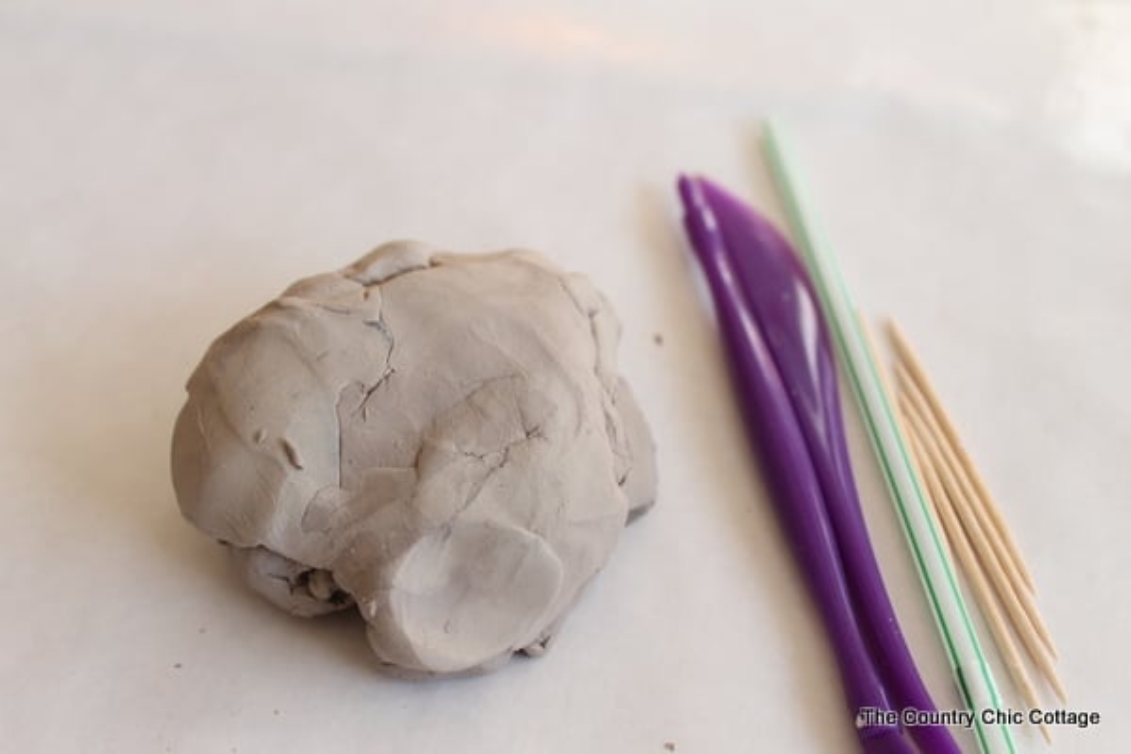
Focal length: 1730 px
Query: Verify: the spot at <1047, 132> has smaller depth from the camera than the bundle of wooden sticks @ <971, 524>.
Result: No.
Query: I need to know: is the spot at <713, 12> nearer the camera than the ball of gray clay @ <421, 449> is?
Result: No.
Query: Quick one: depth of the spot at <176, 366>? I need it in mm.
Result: 312 mm.
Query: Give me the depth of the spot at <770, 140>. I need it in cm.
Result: 36.8 cm.
